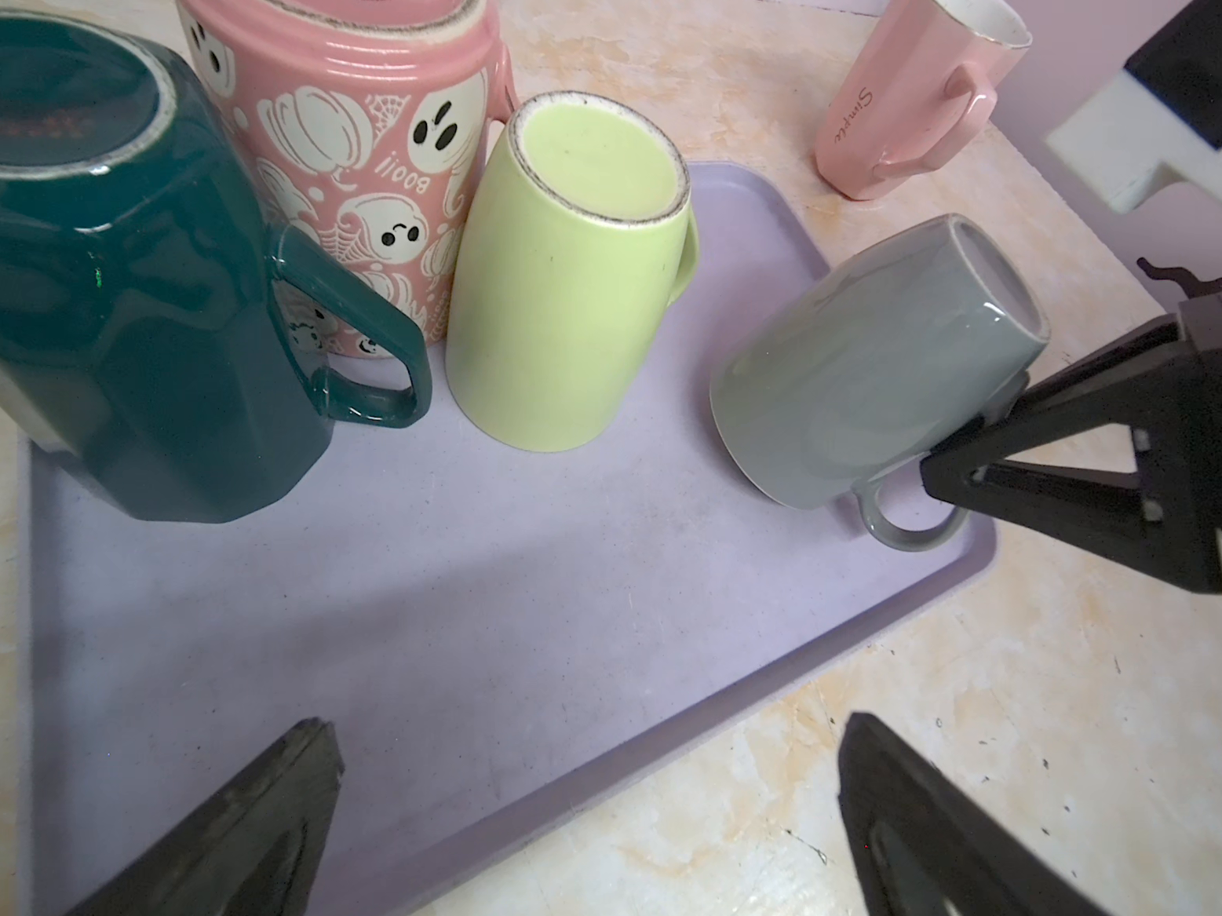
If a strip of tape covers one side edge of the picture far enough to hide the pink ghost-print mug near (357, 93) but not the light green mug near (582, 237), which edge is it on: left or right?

left

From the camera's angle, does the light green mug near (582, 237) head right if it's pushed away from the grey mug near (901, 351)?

no

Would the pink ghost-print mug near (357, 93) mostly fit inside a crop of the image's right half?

no

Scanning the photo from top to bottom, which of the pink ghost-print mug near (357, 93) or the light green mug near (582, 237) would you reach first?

the pink ghost-print mug

